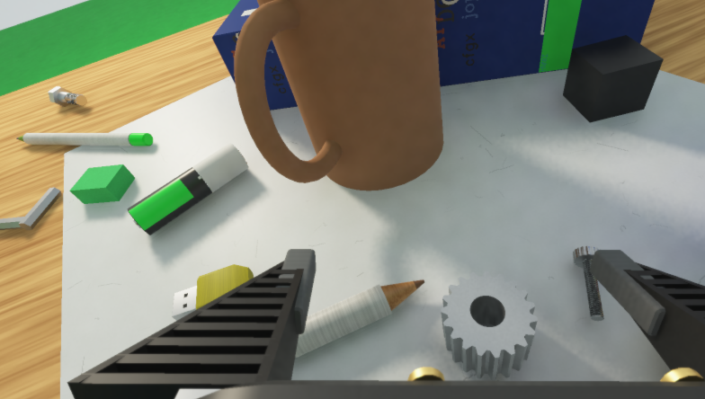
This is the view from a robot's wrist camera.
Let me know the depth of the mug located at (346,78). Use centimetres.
15 centimeters

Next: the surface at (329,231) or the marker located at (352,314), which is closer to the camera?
the marker located at (352,314)

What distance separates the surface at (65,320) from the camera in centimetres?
18 centimeters

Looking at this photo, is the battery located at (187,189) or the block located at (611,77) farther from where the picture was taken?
the battery

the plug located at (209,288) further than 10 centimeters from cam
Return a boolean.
true

